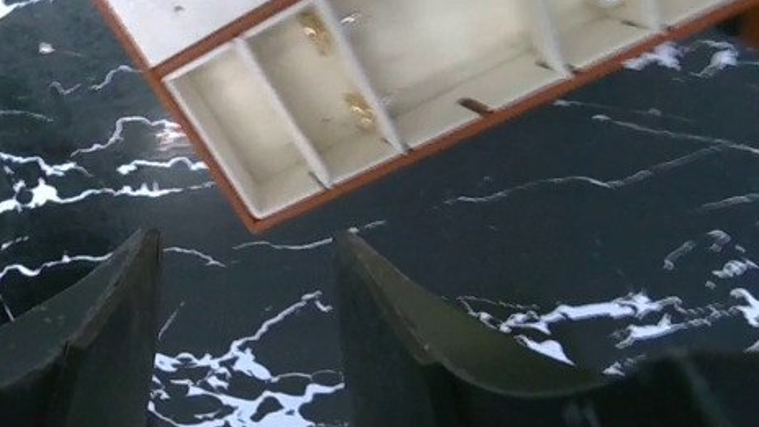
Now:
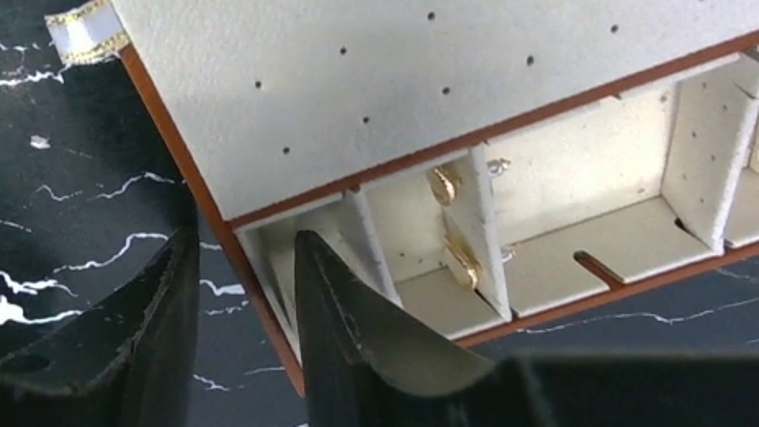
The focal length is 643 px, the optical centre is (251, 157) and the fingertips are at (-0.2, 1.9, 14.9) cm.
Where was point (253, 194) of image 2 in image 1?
[166, 44]
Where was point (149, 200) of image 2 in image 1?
[126, 88]
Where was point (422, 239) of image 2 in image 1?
[333, 102]
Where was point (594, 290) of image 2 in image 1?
[468, 119]
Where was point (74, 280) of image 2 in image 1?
[87, 162]
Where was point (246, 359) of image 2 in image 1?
[230, 232]
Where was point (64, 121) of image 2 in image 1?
[59, 30]
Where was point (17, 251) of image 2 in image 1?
[44, 138]
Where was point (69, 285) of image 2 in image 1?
[85, 166]
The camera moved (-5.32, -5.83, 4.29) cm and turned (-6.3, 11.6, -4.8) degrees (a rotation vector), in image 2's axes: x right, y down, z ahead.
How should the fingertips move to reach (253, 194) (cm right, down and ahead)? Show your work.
Match in image 1: (166, 44)
Lens distortion: small
With the camera's turn undone = (166, 44) rotated by (6.3, -11.6, 4.8) degrees = (38, -51)
Disparity in y = -51 − 194 = -245 px
Pixels from centre = -51 − 157 = -208 px
Depth = (focal length × move down − pixels from centre × move ahead) ÷ disparity = (643 × (-5.83) − (-208) × 4.29) ÷ (-245) = (-3748.69 − (-892.32)) ÷ (-245) = -2856.37 ÷ (-245) = 11.7 cm
Right of the camera = (x − centre x) × depth ÷ focal length = (253 − 251) × 11.7 ÷ 643 = 0.0 cm
Down from the camera = (y − centre y) × depth ÷ focal length = (194 − 157) × 11.7 ÷ 643 = 0.7 cm
Offset = (right, down, depth) − fingertips = (0.0, 0.7, 11.7) − (-0.2, 1.9, 14.9) = (0.2, -1.2, -3.2) cm
Between the fingers? no
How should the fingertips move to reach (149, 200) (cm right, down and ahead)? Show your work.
Match in image 1: (126, 88)
Lens distortion: small
With the camera's turn undone = (126, 88) rotated by (6.3, -11.6, 4.8) degrees = (-11, -8)
Disparity in y = -8 − 200 = -208 px
Pixels from centre = -8 − 157 = -165 px
Depth = (focal length × move down − pixels from centre × move ahead) ÷ disparity = (643 × (-5.83) − (-165) × 4.29) ÷ (-208) = (-3748.69 − (-707.85)) ÷ (-208) = -3040.84 ÷ (-208) = 14.6 cm
Right of the camera = (x − centre x) × depth ÷ focal length = (149 − 251) × 14.6 ÷ 643 = -2.3 cm
Down from the camera = (y − centre y) × depth ÷ focal length = (200 − 157) × 14.6 ÷ 643 = 1.0 cm
Offset = (right, down, depth) − fingertips = (-2.3, 1.0, 14.6) − (-0.2, 1.9, 14.9) = (-2.1, -0.9, -0.3) cm
Between the fingers? maybe
